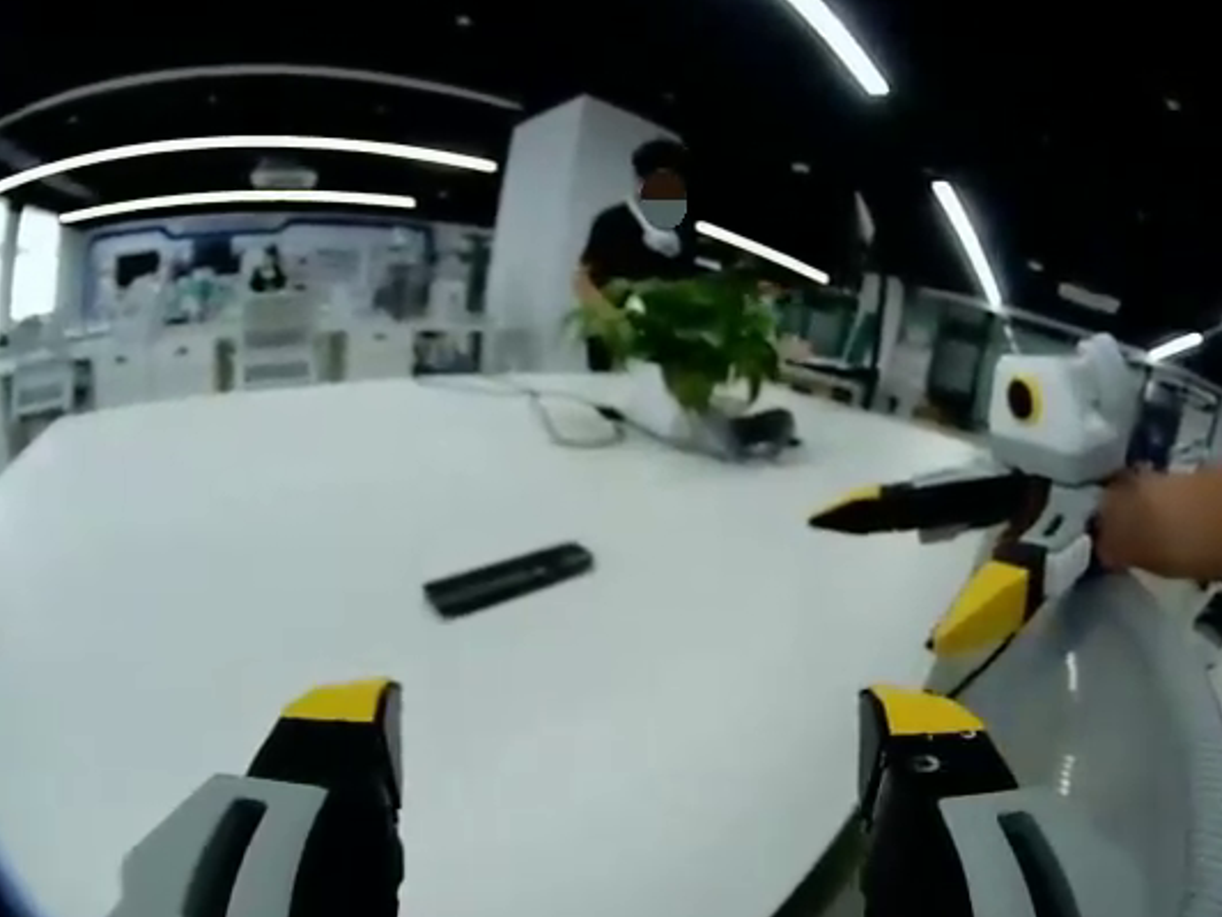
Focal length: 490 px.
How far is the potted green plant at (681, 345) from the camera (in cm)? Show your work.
Actual size ≈ 27.3 cm
Edges: (610, 351), (775, 338)
Size in pixels = √((775 - 610)² + (351 - 338)²) = 166 px
Depth = focal length · actual size / size in pixels = 490 · 27.3 / 166 = 80.6 cm
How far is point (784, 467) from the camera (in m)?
0.782
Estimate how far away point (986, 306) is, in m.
3.227
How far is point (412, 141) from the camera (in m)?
3.218
